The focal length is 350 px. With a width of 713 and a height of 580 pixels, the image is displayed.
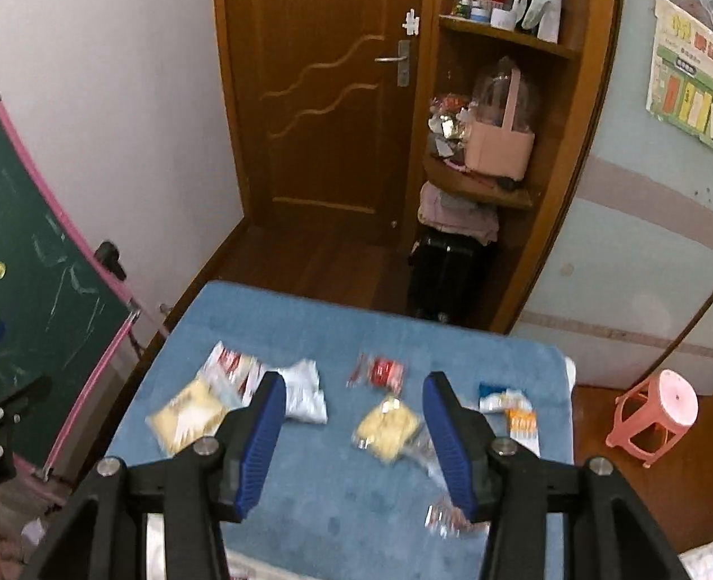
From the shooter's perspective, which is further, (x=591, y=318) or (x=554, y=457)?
(x=591, y=318)

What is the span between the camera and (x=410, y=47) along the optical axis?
40.04 inches

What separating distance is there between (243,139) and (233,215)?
39.7 cm

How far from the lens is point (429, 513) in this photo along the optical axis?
34.7 centimetres

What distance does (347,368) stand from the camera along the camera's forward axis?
1.619 ft

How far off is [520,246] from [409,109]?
2.392 ft

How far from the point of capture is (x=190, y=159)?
3.966 feet

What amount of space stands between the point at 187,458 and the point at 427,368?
457mm

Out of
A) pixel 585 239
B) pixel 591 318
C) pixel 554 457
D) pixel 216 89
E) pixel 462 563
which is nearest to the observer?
pixel 462 563

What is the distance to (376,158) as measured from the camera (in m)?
1.396

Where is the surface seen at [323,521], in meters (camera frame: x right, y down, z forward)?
(-0.038, 0.275, 0.340)

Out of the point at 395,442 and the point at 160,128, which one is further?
the point at 160,128

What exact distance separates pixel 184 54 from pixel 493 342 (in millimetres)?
1375

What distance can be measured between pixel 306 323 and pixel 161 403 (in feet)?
0.875

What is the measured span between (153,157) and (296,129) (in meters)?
0.633

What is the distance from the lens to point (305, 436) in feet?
1.375

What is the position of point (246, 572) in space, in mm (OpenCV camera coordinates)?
(-128, 329, 284)

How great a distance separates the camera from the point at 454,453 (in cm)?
7.7

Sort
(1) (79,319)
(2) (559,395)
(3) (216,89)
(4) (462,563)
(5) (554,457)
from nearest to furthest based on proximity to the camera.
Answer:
(4) (462,563)
(5) (554,457)
(2) (559,395)
(1) (79,319)
(3) (216,89)

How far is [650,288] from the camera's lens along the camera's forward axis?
0.768 metres

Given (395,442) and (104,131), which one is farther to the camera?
(104,131)

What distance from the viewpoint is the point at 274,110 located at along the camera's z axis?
4.340 feet

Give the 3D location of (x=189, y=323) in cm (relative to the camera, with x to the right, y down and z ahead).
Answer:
(-28.7, 5.8, 54.0)
